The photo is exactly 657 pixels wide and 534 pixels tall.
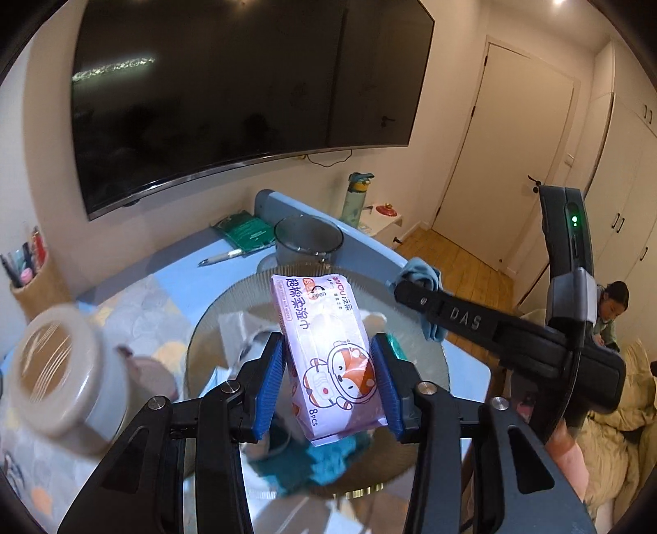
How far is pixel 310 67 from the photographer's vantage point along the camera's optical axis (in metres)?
0.323

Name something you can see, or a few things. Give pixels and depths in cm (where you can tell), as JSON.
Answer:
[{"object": "wipes pack", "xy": [326, 355], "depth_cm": 10.6}, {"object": "jar", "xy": [61, 363]}, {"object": "ribbed basket", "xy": [246, 300], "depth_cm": 28.6}]

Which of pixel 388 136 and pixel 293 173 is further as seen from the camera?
pixel 388 136

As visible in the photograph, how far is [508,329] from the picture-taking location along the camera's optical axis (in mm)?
84

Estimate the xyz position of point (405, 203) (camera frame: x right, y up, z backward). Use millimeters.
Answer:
(501, 441, -1487)

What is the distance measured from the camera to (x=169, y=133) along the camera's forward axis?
22.7 centimetres

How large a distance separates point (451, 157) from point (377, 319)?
6.859 feet

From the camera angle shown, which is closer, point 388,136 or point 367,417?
point 367,417

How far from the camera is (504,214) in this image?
1818mm

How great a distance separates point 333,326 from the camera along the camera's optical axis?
0.382 feet

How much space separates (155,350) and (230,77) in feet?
1.209

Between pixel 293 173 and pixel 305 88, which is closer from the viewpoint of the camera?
pixel 305 88

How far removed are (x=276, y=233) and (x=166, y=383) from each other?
254 millimetres

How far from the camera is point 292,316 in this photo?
0.388 feet

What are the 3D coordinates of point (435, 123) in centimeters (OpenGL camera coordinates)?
(62.4, 86.5, -115.8)

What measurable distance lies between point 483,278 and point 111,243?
242.4cm

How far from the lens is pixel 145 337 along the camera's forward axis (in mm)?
263

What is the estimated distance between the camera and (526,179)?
1.517m
